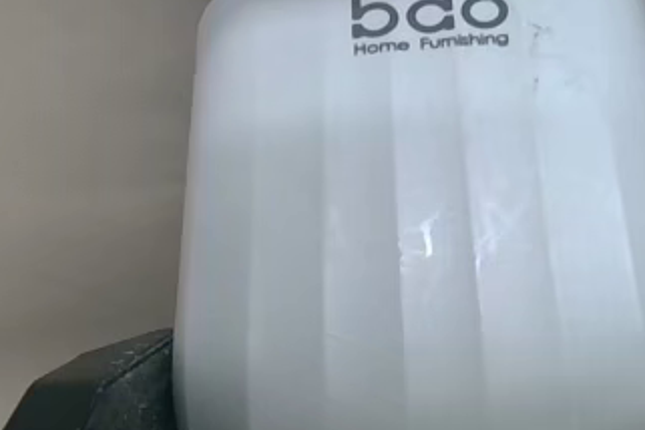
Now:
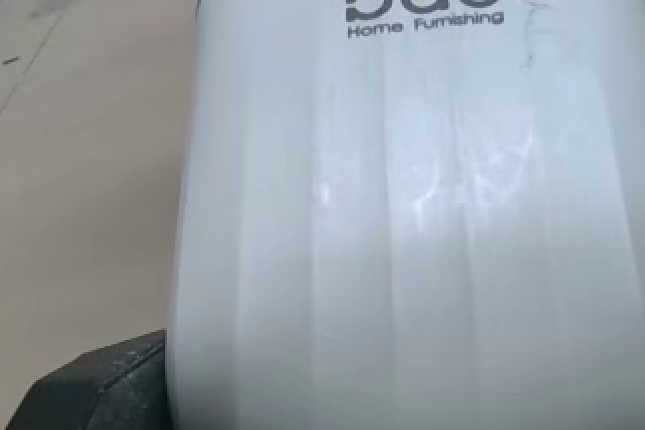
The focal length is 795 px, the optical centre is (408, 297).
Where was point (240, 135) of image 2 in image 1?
moved
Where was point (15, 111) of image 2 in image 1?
out of view
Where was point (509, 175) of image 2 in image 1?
moved
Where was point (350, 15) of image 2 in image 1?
moved
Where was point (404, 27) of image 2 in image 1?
moved
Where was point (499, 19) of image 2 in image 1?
moved
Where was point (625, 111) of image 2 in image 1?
moved
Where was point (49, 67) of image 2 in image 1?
out of view
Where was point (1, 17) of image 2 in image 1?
out of view
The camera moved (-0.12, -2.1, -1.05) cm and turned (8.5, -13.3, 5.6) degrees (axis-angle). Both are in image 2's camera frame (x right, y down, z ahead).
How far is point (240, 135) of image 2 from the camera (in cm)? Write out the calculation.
Match in image 1: it moved, so can't triangulate
Depth ≈ 8.9 cm
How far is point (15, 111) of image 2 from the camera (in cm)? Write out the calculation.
Match in image 1: out of view, so can't triangulate
Depth ≈ 33.6 cm
